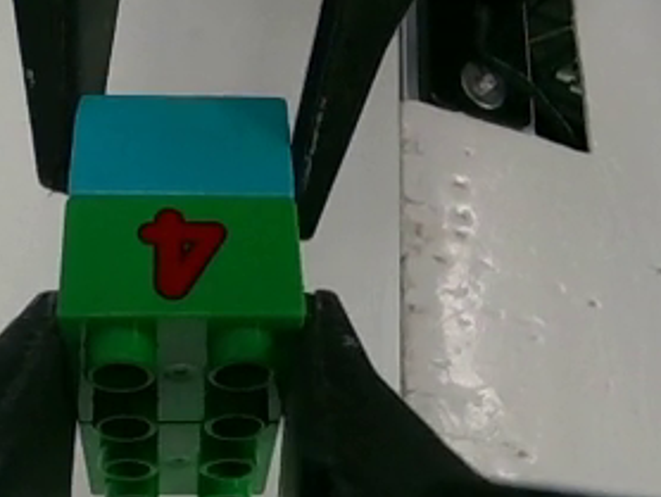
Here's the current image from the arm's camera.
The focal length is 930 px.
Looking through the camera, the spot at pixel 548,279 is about 51.3 cm away.
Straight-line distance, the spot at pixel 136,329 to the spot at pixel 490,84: 44.4 cm.
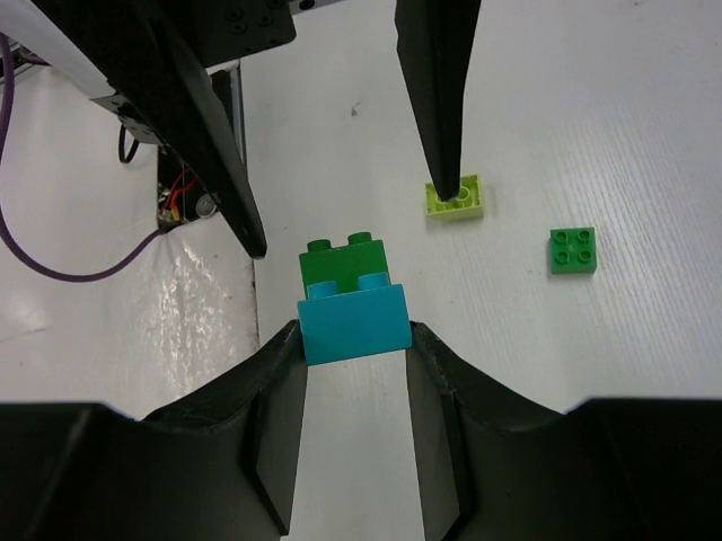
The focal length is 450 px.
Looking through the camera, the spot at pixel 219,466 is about 5.8 cm away.
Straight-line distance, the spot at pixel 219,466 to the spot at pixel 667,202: 38.7 cm.
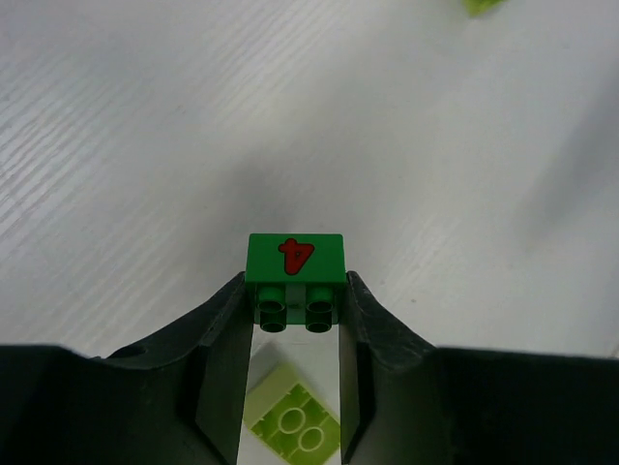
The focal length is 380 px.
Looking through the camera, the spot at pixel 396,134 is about 19.5 cm away.
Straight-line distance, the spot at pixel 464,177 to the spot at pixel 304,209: 10.1 cm.
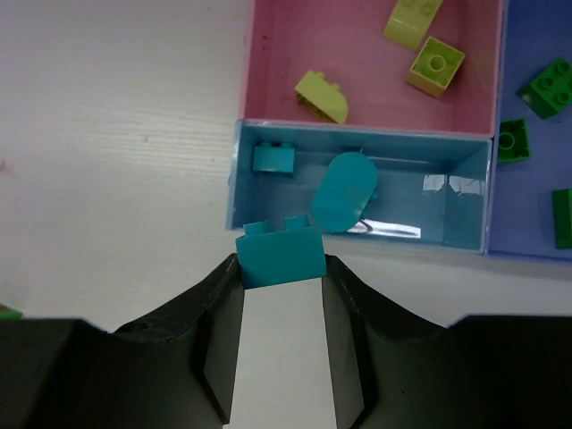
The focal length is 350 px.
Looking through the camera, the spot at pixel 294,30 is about 30.7 cm away.
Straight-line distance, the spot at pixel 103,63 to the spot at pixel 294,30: 17.9 cm.
